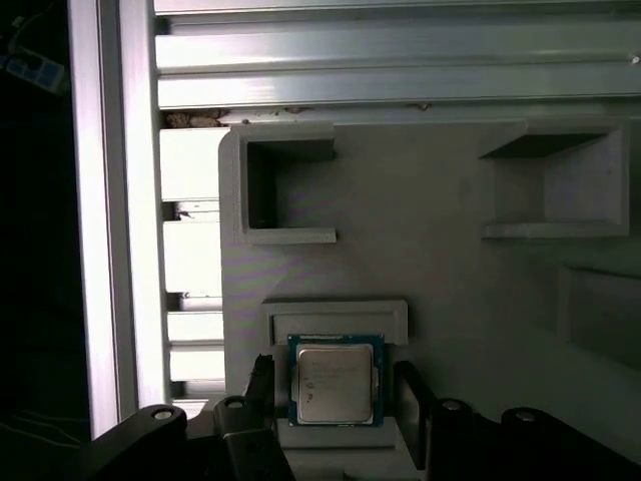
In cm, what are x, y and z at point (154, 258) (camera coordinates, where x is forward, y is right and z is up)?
(17.4, -7.2, -0.4)

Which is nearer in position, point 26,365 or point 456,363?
point 456,363

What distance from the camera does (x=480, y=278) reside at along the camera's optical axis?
165mm

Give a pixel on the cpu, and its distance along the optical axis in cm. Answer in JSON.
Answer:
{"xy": [336, 386], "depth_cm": 15.4}

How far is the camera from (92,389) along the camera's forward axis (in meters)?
0.18

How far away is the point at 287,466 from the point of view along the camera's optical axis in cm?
8.1

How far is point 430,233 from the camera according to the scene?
0.17m

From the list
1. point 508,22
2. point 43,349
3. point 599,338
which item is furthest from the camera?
point 43,349

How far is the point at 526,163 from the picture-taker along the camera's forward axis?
16.2cm

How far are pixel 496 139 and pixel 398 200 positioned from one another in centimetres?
4.3

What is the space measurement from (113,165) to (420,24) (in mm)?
146

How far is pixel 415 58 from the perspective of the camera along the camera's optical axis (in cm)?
16.9

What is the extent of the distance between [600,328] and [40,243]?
1.19 m

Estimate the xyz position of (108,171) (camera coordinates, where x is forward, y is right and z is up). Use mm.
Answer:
(172, -92, 33)

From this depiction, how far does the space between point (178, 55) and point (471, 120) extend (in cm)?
13.0

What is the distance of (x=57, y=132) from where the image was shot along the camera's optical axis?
39.27 inches

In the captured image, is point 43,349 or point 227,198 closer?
point 227,198

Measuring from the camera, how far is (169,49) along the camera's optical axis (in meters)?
0.17
